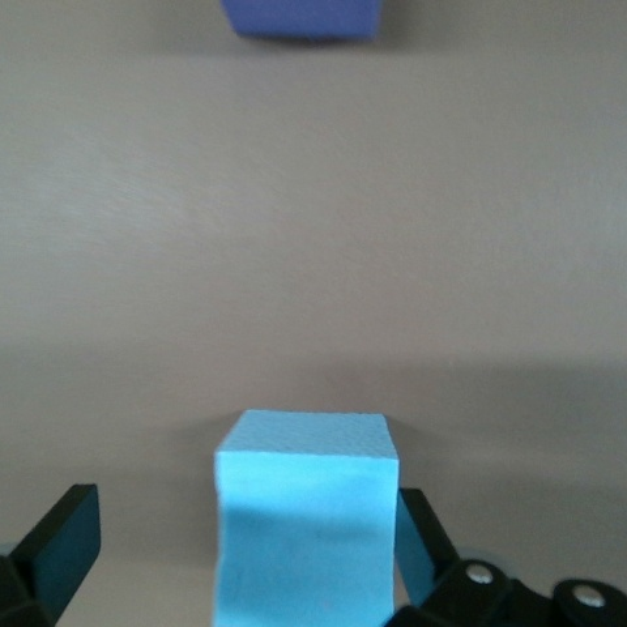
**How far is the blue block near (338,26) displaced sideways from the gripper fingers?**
Maybe 1.3 inches right.

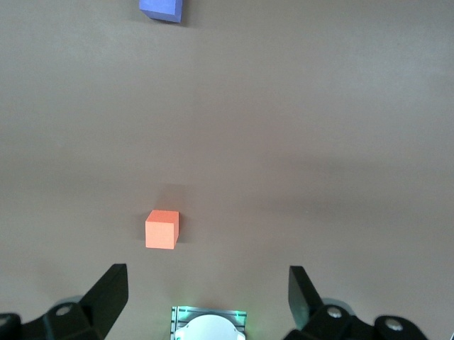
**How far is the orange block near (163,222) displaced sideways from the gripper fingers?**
Maybe 4.9 inches left.

